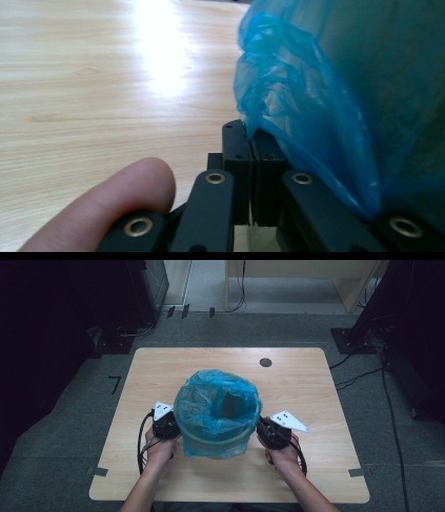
**Question:** does the spot at 58,46 exceed 0.55 m in distance from the camera
(A) Yes
(B) No
**Answer:** (B)

**Question:** quick check: the spot at 236,234 or the spot at 293,188 closer to cam?
(A) the spot at 293,188
(B) the spot at 236,234
**Answer:** (A)

**Question:** Estimate depth: the spot at 41,170.
(A) 0.156 m
(B) 0.101 m
**Answer:** (A)

**Question:** How far is the spot at 149,165 from me, looking through this camera?
(A) 0.070 m
(B) 0.150 m
**Answer:** (A)

**Question:** Is the spot at 5,122 more remote from the camera than the spot at 237,168?
(A) No
(B) Yes
**Answer:** (B)

**Question:** Compute the norm of the vector from the spot at 58,46 to the spot at 41,170.
(A) 0.147 m
(B) 0.068 m
**Answer:** (A)

**Question:** Next, the distance between the spot at 236,234 and the spot at 149,165.
(A) 0.063 m
(B) 0.037 m
(C) 0.108 m
(D) 0.022 m
**Answer:** (C)

